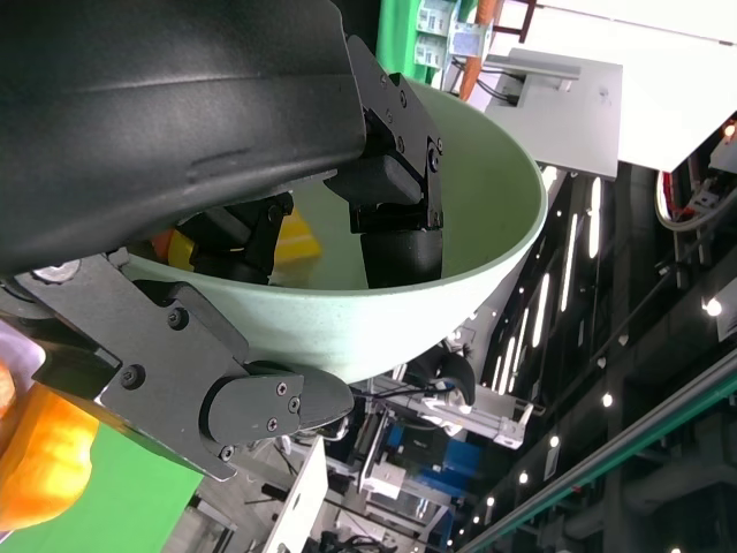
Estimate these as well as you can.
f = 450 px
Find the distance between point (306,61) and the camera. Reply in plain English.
About 0.09 m.
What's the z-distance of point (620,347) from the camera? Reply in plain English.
5.06 m from the camera.
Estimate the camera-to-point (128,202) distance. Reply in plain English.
About 0.07 m from the camera.
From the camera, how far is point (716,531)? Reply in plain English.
I'd say 3.54 m.
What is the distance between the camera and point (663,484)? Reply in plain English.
I'd say 3.95 m.
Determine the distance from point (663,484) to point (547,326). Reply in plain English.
Roughly 2.67 m.
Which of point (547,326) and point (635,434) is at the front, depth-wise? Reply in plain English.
Going with point (635,434).
